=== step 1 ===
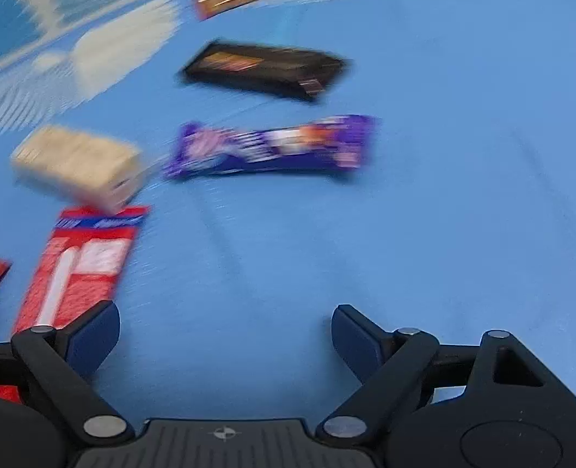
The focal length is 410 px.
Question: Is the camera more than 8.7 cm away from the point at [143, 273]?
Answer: Yes

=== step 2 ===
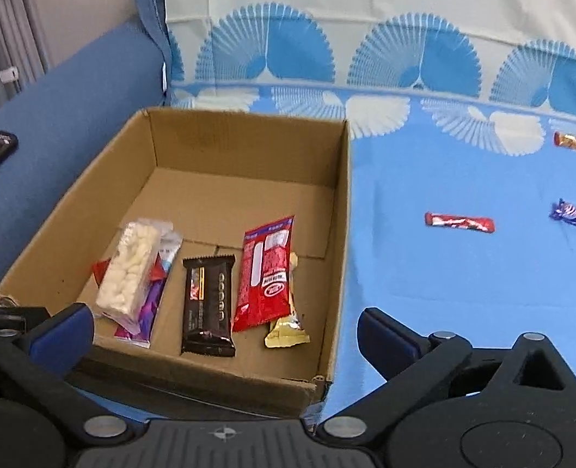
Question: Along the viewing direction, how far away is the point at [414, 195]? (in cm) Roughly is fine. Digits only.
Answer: 58

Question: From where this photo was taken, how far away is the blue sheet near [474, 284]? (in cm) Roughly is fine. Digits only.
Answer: 46

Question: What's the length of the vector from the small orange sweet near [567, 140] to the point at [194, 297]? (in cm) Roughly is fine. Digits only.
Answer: 76

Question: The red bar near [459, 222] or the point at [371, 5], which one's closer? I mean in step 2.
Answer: red bar near [459, 222]

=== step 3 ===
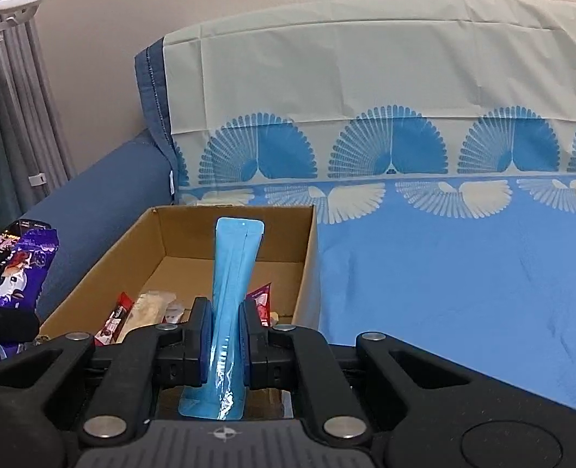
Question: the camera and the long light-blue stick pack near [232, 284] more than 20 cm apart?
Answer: No

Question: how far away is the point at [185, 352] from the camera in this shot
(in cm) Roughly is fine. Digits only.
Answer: 9

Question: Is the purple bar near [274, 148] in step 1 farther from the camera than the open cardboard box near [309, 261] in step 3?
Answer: No

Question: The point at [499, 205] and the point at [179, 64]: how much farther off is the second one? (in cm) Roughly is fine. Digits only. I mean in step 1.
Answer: 13

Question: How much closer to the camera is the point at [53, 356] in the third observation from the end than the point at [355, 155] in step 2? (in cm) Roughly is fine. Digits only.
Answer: 58

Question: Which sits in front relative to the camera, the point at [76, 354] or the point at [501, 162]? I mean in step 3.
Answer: point at [76, 354]

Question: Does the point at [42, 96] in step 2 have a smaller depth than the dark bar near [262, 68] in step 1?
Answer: No

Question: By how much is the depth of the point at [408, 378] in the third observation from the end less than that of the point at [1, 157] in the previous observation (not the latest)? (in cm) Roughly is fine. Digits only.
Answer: 30

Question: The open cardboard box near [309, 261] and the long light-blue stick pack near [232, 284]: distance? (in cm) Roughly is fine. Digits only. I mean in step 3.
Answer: 36

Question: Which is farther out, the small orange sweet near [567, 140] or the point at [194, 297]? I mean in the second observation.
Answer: small orange sweet near [567, 140]

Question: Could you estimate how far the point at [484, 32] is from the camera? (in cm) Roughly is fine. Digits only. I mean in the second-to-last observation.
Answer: 65

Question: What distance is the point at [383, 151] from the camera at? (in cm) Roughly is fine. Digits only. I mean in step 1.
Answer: 22

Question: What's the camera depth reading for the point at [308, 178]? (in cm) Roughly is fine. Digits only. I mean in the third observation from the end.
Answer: 22

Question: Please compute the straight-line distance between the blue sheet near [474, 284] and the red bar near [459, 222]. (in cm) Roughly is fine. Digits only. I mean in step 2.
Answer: 11

